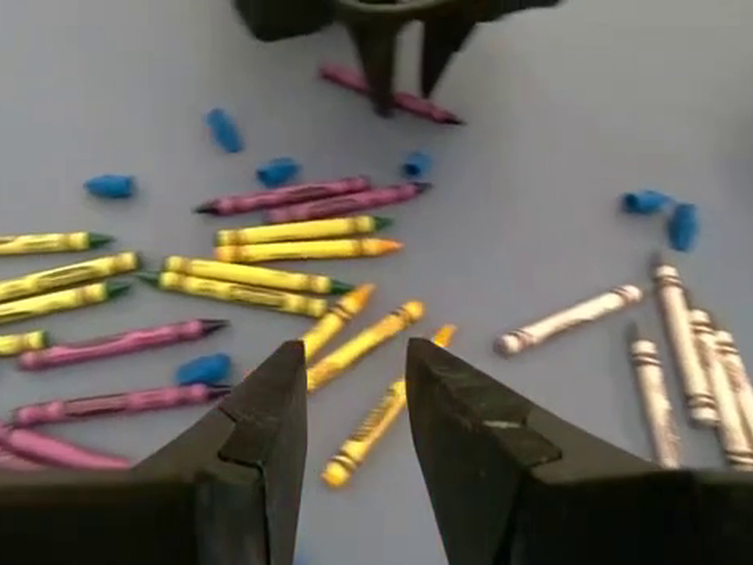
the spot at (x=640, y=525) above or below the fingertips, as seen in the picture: below
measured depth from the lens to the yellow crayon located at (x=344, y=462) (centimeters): 21
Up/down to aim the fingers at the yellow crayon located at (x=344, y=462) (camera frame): down
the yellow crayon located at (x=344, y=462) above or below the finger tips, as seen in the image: below
